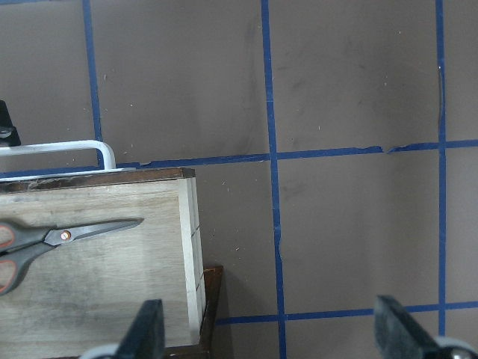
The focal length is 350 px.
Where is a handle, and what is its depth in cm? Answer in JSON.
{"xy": [16, 263], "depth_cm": 36.9}
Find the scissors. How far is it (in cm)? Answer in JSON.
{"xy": [25, 243], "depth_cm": 36.8}
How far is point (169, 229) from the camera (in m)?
0.374
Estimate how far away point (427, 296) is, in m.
0.511
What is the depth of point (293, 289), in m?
0.510
